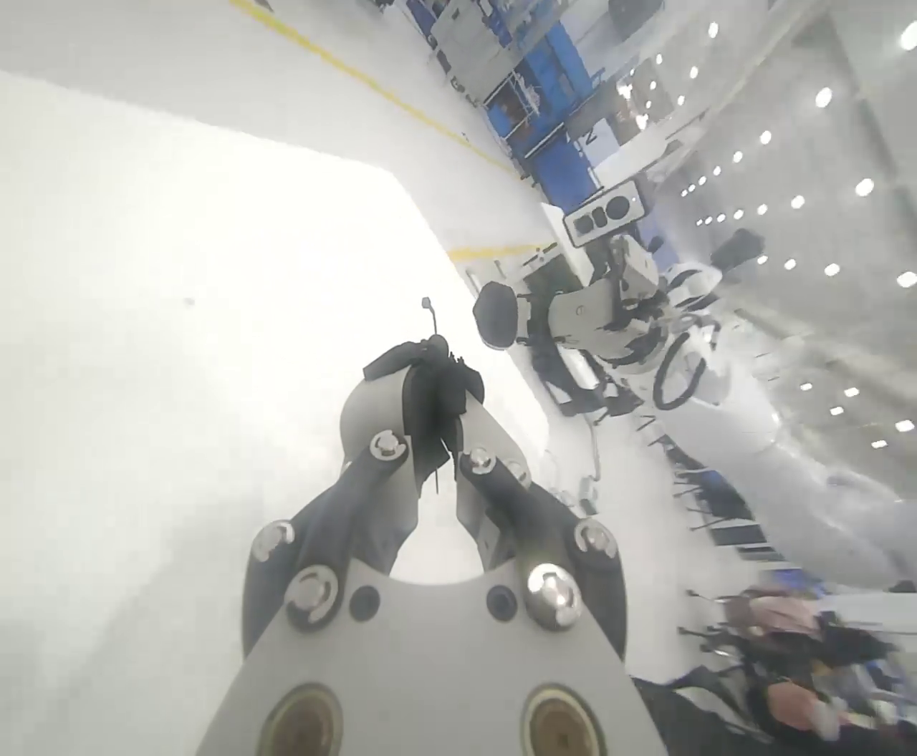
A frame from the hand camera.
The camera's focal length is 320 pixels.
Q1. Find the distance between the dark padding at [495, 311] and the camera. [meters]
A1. 0.280 meters

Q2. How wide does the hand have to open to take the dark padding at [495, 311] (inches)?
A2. 1.5 inches

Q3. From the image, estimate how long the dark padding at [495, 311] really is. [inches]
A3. 2.3 inches

